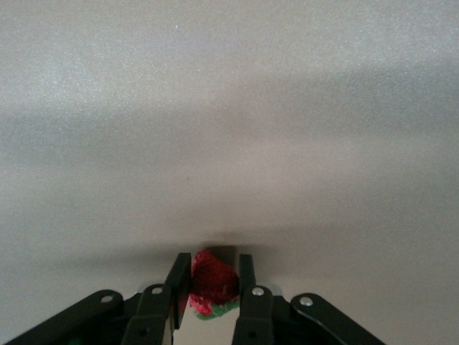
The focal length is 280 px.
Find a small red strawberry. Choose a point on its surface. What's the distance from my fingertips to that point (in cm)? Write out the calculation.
Where the fingertips would meet: at (214, 280), depth ≈ 16.4 cm
Small red strawberry: at (214, 294), depth ≈ 14.1 cm
Ahead = object depth - fingertip depth = 14.1 - 16.4 = -2.3 cm
Right of the fingertips ≈ 0.1 cm
Down from the fingertips ≈ -0.2 cm
Distance = √(ahead² + right² + down²) = √((-2.3)² + 0.1² + (-0.2)²) = 2.3 cm
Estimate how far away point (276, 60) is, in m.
0.134
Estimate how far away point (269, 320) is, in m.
0.094
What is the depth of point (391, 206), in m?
0.152
